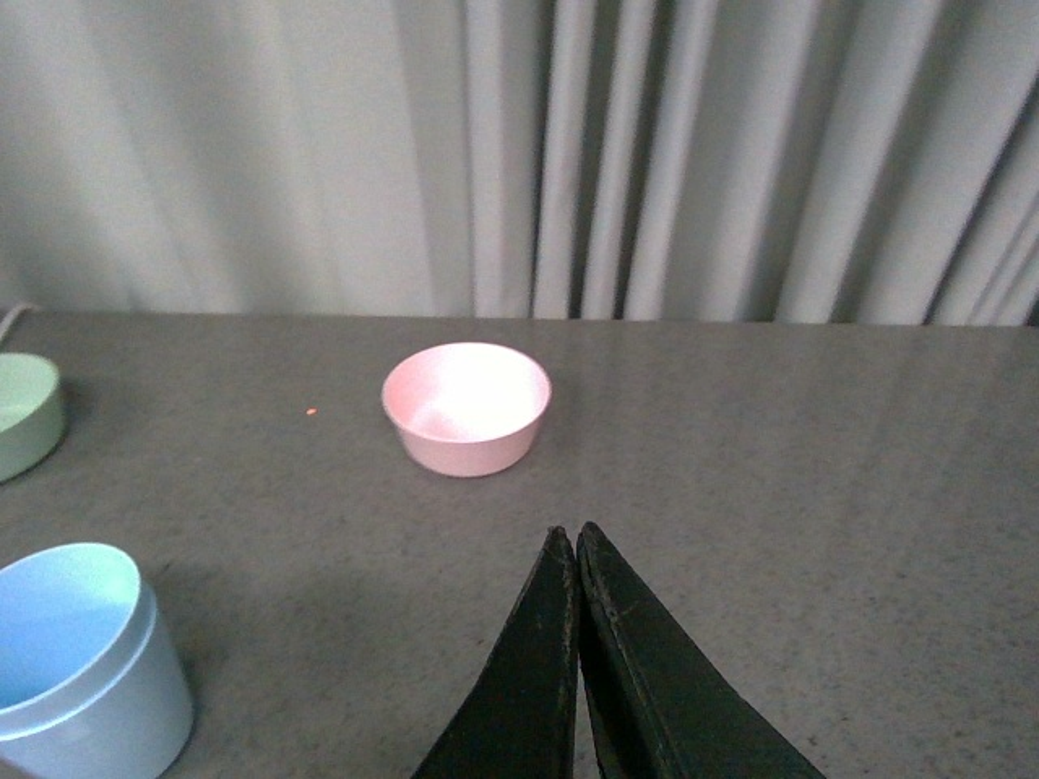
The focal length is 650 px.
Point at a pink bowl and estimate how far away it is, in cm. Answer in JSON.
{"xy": [466, 404], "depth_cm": 52.2}
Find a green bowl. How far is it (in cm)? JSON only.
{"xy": [34, 430], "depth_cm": 45.6}
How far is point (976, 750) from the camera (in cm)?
30.7
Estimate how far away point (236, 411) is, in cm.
52.1
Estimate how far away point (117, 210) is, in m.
0.59
